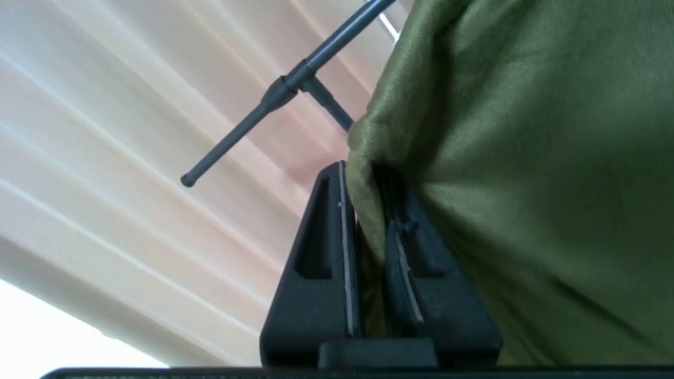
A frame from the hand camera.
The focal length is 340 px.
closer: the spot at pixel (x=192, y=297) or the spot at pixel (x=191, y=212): the spot at pixel (x=191, y=212)
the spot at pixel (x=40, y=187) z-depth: 807 millimeters
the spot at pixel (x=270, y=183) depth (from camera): 799 millimeters
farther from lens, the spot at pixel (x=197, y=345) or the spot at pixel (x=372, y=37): the spot at pixel (x=197, y=345)
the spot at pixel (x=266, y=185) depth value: 803 millimeters
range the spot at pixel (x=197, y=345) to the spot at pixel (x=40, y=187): 751 millimeters
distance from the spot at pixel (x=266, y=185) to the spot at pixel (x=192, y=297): 519 millimeters
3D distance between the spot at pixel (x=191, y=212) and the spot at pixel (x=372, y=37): 588 millimeters
